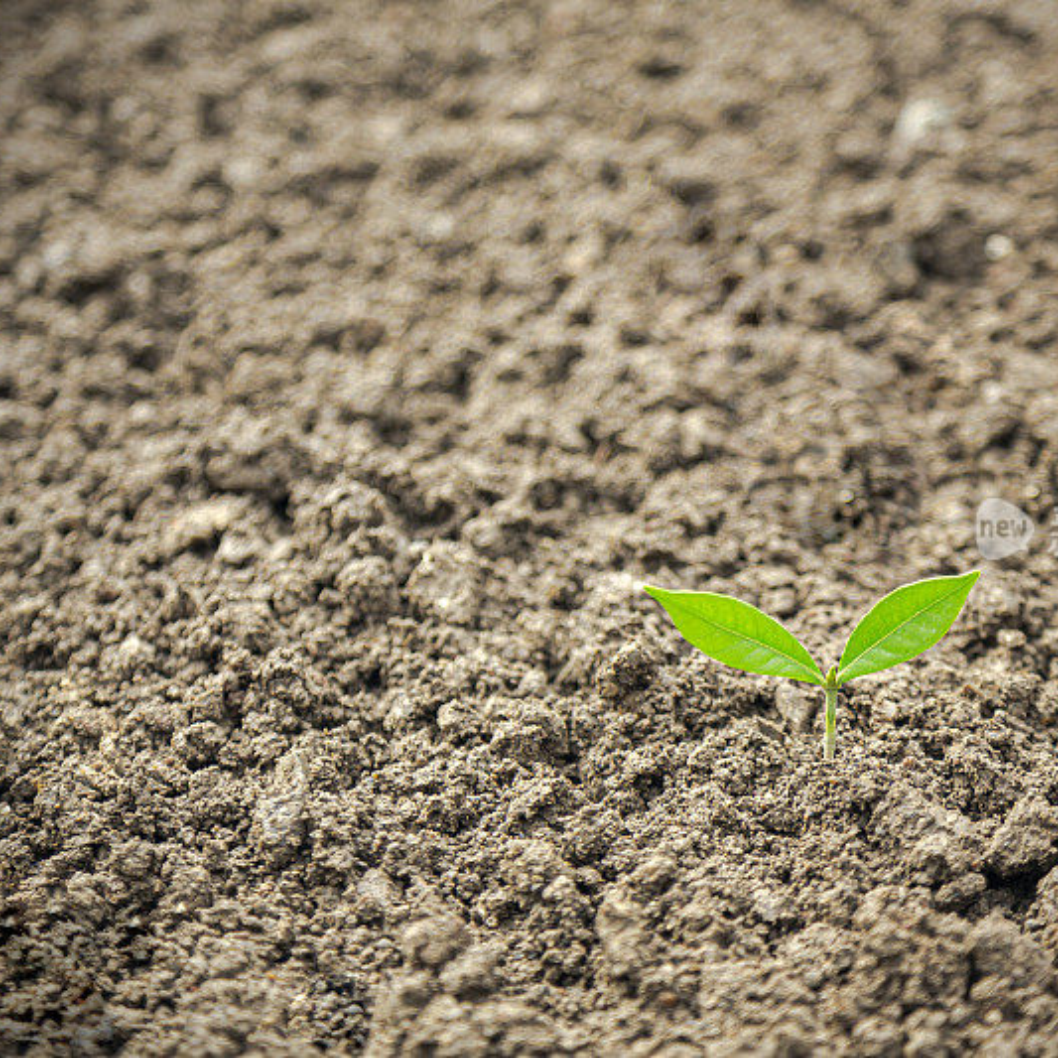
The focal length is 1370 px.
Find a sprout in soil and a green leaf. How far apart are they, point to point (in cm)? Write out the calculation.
Sprout in soil: at (791, 658), depth: about 28.4 cm
Green leaf: at (737, 634), depth: about 28.3 cm
Gap in the image plane: about 1.2 cm
Depth gap = 28.4 - 28.3 = 0.1 cm
Straight-line distance = sqrt(gap in the image plane^2 + depth gap^2) = sqrt(1.2^2 + 0.1^2) = 1.2 cm
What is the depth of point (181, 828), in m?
0.290
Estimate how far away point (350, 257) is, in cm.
40.0
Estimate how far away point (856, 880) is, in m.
0.277
